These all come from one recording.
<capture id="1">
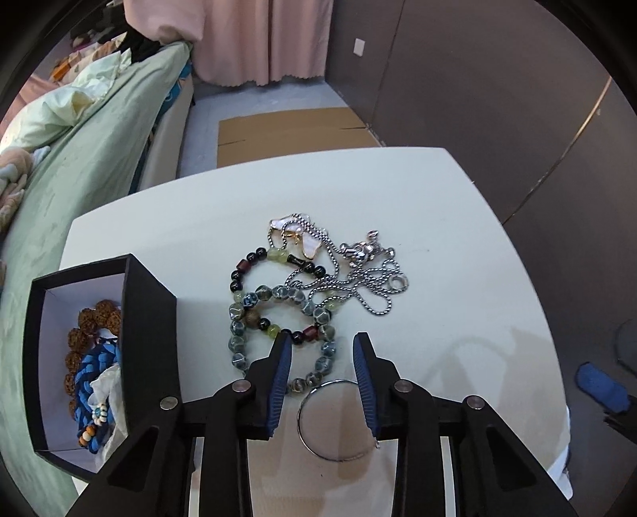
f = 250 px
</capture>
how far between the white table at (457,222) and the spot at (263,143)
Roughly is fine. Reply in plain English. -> 90 centimeters
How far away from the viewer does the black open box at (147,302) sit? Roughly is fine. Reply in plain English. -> It's 10 centimeters away.
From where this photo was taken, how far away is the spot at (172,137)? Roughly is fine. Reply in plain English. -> The spot at (172,137) sits about 59 centimeters away.
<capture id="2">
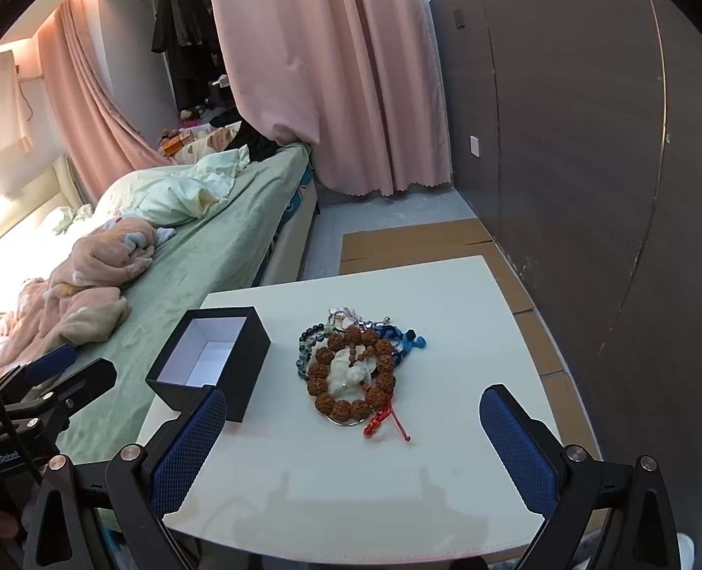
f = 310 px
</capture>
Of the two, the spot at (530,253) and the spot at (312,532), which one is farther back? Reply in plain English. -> The spot at (530,253) is more distant.
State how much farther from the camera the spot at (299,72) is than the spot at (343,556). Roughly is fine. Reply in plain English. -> Depth difference is 111 centimeters.
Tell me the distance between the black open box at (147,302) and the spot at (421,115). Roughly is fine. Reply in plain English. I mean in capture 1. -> It comes to 86 centimeters.
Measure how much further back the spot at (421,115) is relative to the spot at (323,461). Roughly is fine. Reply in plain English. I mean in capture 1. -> By about 51 centimeters.
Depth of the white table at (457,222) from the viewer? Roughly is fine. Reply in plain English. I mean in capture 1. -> 19 centimeters.
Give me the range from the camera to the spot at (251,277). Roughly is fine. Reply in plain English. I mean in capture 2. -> About 69 centimeters from the camera.
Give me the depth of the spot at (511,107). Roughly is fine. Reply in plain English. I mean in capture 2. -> Its depth is about 75 centimeters.
